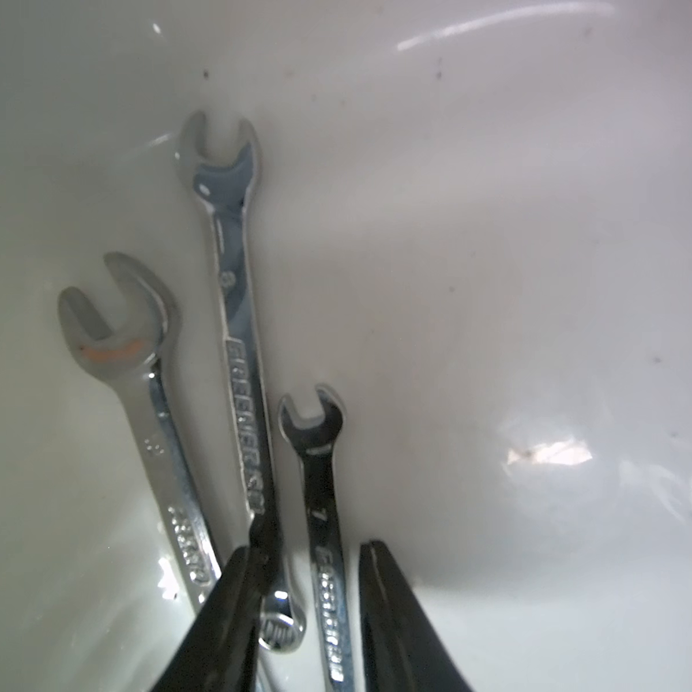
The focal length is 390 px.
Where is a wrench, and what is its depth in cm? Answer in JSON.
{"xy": [221, 185], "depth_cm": 7.2}
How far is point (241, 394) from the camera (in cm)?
8.4
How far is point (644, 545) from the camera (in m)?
0.076
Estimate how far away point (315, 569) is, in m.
0.090
